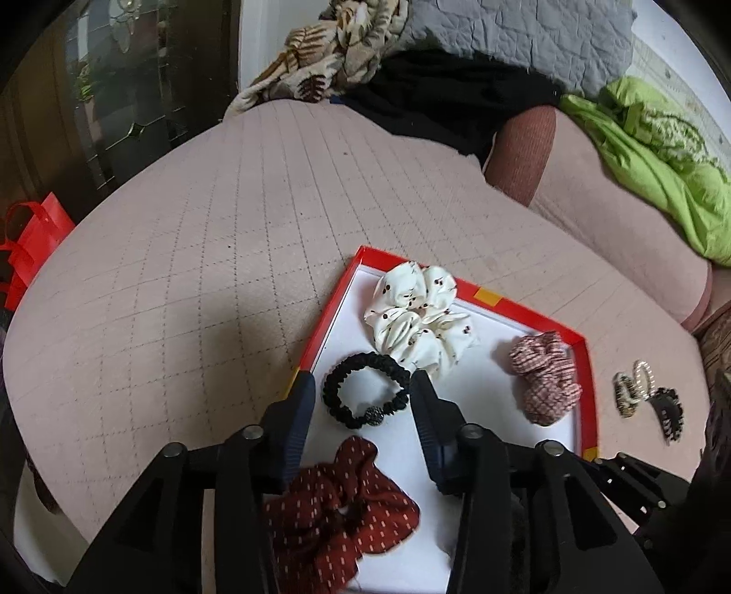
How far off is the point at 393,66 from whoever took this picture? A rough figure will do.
~44 centimetres
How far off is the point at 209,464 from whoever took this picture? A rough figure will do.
~7 centimetres
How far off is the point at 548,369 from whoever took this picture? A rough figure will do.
~20 centimetres
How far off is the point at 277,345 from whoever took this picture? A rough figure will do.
~21 centimetres
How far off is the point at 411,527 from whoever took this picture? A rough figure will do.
~12 centimetres
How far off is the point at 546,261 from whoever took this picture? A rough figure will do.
~35 centimetres
